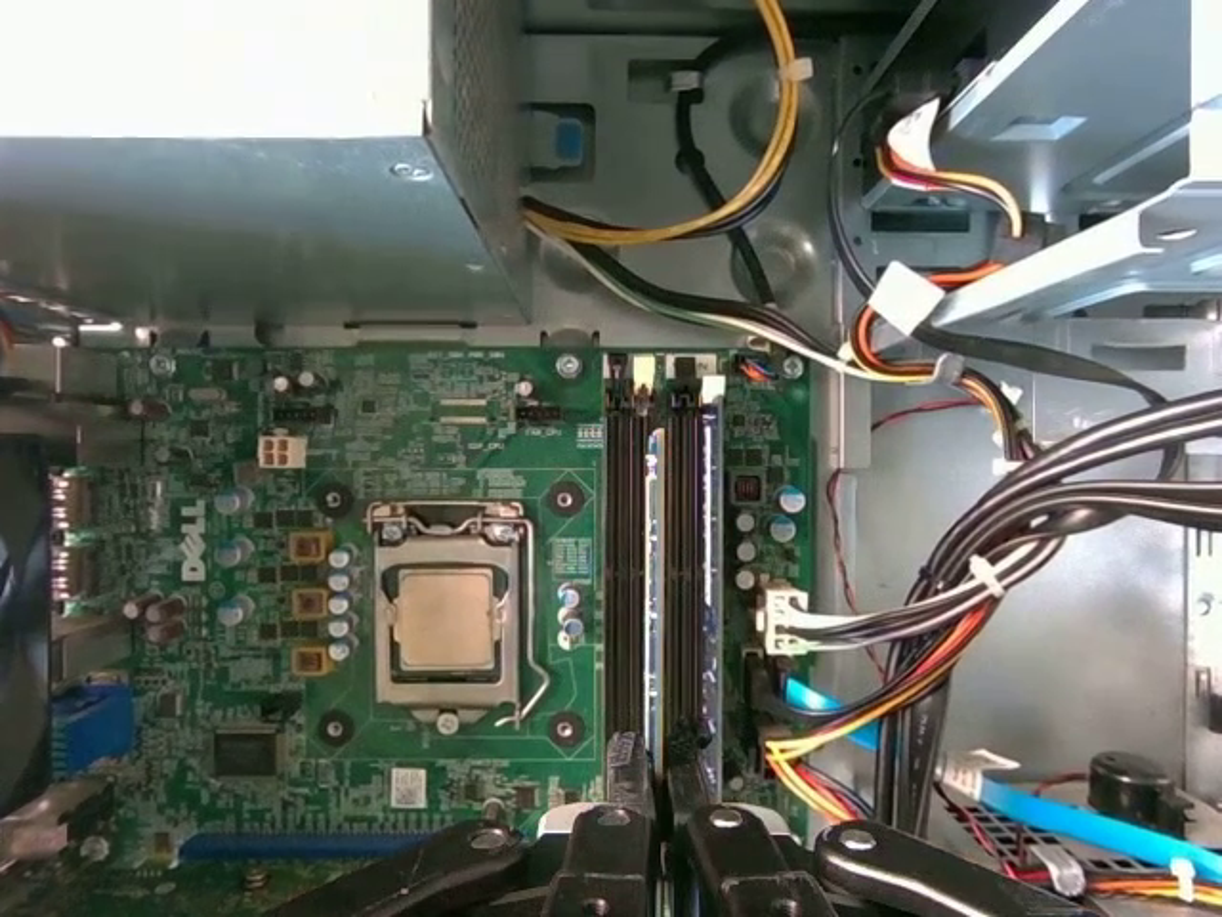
(1) Could you tell me how far apart the motherboard at column 396, row 574 and the CPU socket at column 451, row 562 really are in centimeters? Just the number.
Solution: 1.8
(2) How wide is the CPU socket at column 451, row 562 where the fingers would close on it in centimeters? Just the number.
Solution: 4.9
